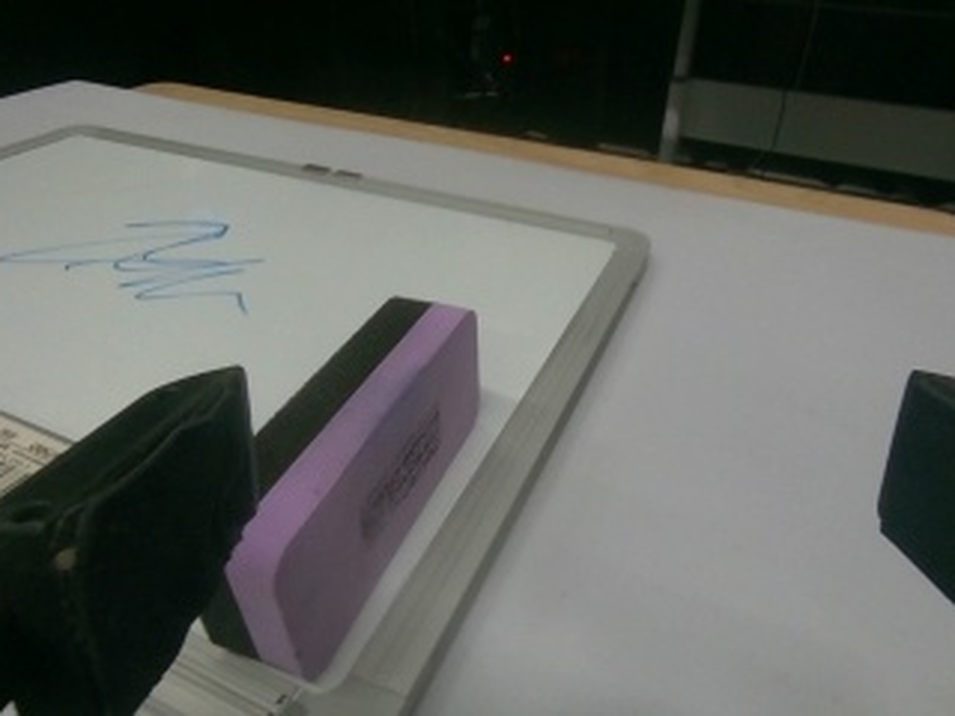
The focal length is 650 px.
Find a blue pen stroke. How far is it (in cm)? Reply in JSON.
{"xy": [168, 275], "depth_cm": 32.1}
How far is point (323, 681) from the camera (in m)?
0.162
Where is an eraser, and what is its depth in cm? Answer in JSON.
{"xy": [359, 443], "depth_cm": 16.2}
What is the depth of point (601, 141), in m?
1.878
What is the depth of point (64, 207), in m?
0.382
